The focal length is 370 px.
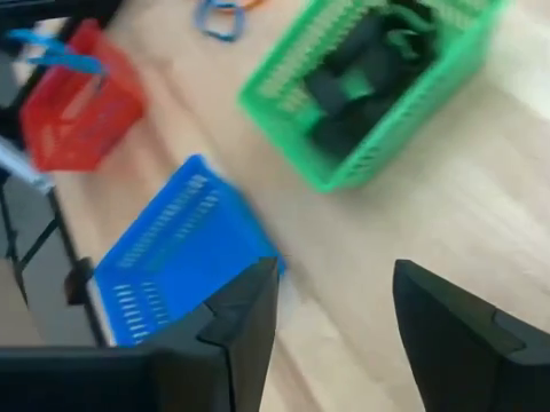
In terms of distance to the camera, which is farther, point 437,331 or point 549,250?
point 549,250

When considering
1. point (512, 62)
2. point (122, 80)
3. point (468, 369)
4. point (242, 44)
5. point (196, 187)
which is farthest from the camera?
point (122, 80)

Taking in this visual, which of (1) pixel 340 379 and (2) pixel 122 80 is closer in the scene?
(1) pixel 340 379

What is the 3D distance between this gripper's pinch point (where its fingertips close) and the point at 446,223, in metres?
0.155

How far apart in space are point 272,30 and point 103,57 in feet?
0.590

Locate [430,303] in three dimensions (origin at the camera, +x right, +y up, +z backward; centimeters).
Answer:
(3.4, -2.1, -7.8)

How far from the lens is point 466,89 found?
0.239 m

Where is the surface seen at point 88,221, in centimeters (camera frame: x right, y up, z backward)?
(-22.2, -1.9, -46.1)

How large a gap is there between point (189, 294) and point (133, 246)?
0.065 meters

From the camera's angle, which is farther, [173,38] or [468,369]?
[173,38]

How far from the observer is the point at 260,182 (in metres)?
0.324

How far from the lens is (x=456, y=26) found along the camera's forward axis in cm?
23.9

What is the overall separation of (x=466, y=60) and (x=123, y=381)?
0.242 meters

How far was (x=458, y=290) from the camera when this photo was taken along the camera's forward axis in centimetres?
8.0

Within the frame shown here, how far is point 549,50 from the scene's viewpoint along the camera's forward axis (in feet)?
0.706

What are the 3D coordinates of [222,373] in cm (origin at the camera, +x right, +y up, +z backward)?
(-0.8, -2.5, -5.5)

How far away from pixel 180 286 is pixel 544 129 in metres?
0.312

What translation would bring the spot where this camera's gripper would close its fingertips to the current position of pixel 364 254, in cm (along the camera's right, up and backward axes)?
(4.5, -1.5, -15.2)

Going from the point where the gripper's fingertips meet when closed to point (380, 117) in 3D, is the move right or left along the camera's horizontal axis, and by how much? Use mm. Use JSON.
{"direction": "right", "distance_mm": 47}

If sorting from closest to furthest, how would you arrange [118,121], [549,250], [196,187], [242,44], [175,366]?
1. [175,366]
2. [549,250]
3. [196,187]
4. [242,44]
5. [118,121]

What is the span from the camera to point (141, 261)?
35.0cm

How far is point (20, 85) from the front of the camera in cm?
62.0

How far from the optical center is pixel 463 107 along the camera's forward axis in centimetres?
23.8

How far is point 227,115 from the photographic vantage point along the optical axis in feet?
1.186

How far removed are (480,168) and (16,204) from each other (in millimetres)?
2778

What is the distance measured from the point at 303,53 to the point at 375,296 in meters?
0.185

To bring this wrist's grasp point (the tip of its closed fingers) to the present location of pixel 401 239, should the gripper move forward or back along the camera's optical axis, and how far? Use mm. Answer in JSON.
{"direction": "forward", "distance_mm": 139}
